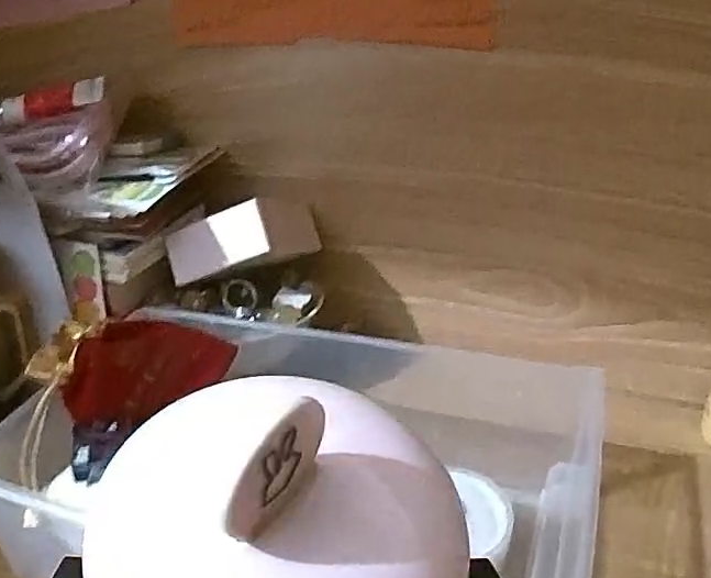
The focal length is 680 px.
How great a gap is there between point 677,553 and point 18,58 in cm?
55.9

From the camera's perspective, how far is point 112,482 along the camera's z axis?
9.5cm

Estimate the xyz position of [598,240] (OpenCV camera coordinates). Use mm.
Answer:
(148, -34, 398)

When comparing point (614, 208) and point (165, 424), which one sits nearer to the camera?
point (165, 424)

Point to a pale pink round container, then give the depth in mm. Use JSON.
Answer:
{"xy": [278, 555], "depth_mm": 81}

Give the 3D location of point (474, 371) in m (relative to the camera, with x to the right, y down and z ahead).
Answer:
(0.058, 0.039, 0.328)

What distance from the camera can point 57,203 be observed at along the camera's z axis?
377 millimetres

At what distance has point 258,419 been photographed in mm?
99

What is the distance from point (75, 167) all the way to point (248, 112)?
0.390 feet

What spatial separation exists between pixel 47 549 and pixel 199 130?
30.1 centimetres

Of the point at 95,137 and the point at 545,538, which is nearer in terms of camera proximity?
the point at 545,538

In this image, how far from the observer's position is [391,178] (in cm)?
42.7

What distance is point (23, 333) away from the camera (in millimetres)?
366

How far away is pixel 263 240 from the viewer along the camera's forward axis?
0.390 metres

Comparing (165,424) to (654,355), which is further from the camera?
(654,355)

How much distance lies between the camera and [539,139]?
38.7 cm

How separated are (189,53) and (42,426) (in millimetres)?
268

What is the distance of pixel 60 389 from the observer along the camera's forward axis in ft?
0.987
